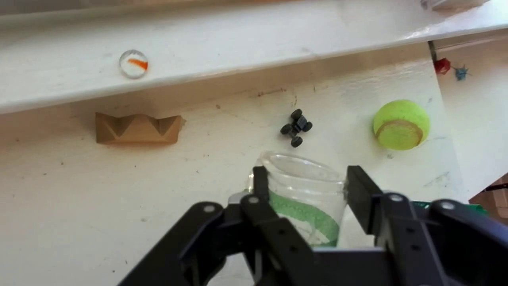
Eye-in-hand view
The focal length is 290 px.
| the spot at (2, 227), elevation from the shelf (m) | 0.000 |
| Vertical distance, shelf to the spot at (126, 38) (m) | 0.072 |
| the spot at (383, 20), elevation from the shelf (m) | 0.074 |
